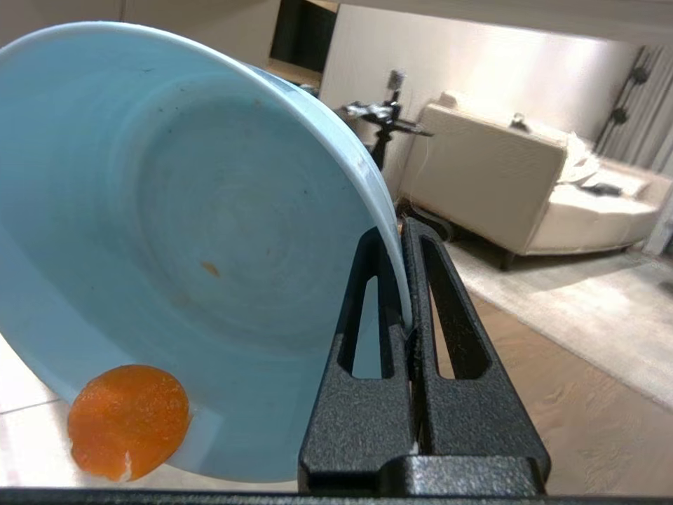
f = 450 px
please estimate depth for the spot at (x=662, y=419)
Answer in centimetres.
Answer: 128.3
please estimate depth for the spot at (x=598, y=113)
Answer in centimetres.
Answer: 350.3
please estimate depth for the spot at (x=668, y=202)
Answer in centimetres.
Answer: 331.4
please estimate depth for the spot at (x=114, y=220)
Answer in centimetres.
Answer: 15.3
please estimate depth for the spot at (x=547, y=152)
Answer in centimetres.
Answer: 189.7
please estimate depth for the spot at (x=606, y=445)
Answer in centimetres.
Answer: 112.3
